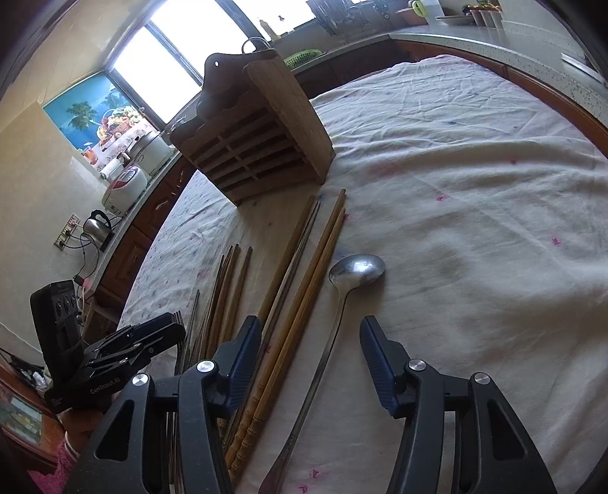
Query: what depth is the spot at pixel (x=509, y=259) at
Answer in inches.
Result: 3.8 inches.
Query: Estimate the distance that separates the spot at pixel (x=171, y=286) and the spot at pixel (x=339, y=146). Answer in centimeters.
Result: About 28.5 centimeters apart.
